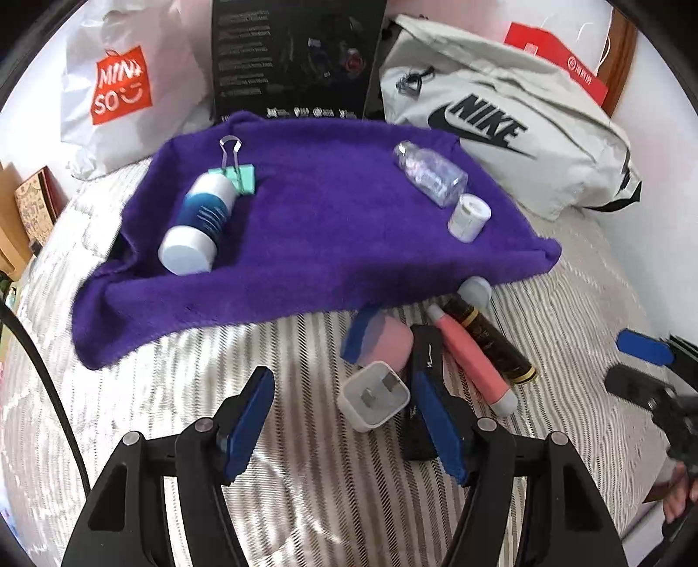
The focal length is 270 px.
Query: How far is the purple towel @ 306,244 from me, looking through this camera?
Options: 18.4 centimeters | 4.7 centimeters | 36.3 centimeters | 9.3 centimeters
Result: 18.4 centimeters
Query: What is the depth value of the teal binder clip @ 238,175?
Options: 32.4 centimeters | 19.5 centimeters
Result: 19.5 centimeters
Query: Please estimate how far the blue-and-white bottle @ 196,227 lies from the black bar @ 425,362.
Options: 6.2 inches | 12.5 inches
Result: 6.2 inches
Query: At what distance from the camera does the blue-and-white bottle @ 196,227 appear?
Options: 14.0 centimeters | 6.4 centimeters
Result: 14.0 centimeters
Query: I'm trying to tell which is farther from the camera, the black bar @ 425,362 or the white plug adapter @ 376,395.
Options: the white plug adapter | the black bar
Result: the black bar
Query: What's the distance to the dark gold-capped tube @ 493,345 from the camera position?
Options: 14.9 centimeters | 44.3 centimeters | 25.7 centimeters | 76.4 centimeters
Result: 14.9 centimeters
